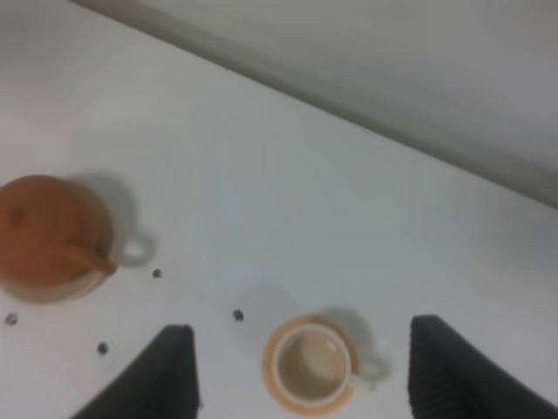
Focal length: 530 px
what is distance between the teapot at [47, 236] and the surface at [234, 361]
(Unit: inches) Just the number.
6.8
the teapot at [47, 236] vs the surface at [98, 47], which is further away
surface at [98, 47]
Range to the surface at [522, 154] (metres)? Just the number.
0.467
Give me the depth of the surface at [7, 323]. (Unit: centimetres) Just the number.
45.1
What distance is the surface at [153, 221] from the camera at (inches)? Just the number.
18.7
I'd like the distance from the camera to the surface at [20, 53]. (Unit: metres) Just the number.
0.537
